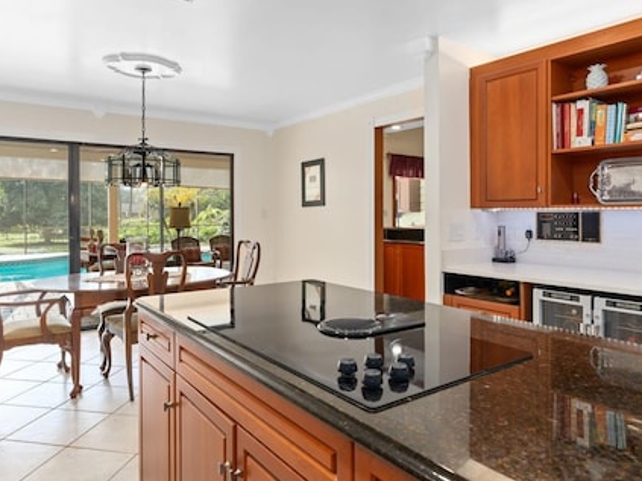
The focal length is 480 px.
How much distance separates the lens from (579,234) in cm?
325

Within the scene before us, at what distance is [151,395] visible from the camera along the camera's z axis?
1.82 meters

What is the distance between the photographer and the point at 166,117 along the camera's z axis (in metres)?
5.27

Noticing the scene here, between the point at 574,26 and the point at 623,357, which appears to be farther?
the point at 574,26

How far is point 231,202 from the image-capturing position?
230 inches

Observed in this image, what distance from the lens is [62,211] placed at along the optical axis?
15.9ft

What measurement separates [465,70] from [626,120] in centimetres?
107

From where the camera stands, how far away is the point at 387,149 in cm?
695

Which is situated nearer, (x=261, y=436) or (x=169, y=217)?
(x=261, y=436)

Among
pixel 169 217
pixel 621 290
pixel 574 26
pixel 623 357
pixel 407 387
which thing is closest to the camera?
pixel 407 387

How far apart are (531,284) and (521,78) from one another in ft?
4.47

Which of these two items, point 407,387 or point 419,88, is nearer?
point 407,387

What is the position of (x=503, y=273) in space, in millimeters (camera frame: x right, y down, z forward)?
(1099, 198, 2946)

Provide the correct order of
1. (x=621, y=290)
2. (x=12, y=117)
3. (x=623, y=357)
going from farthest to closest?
1. (x=12, y=117)
2. (x=621, y=290)
3. (x=623, y=357)

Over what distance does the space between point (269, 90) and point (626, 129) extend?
9.46ft

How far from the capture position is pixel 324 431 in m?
0.93

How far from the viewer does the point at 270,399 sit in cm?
109

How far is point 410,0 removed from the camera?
2.65 meters

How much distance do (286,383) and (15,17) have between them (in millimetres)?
2900

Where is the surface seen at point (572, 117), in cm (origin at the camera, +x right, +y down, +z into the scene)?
(156, -77, 300)

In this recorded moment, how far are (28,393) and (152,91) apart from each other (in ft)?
9.03

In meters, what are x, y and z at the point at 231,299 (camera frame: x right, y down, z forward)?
(-0.37, 0.24, 1.97)

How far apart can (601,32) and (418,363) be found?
267 cm
